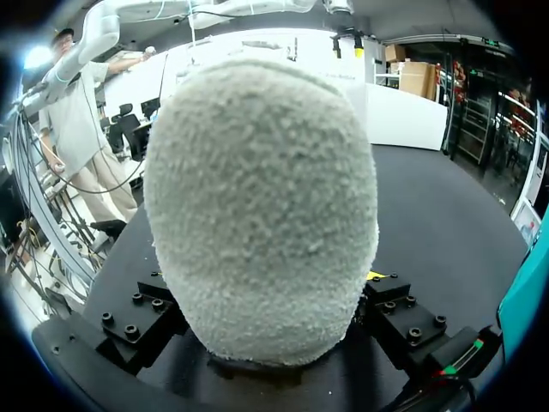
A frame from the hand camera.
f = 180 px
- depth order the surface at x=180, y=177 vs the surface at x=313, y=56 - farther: The surface at x=313, y=56
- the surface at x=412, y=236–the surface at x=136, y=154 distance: 94.3 inches
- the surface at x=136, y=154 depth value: 64.2 inches
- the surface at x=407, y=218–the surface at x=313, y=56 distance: 178.4 inches
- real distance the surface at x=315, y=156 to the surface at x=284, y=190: 0.4 inches
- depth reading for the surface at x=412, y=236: 5.7 inches
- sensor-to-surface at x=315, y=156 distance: 1.5 inches
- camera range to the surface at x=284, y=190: 1.5 inches
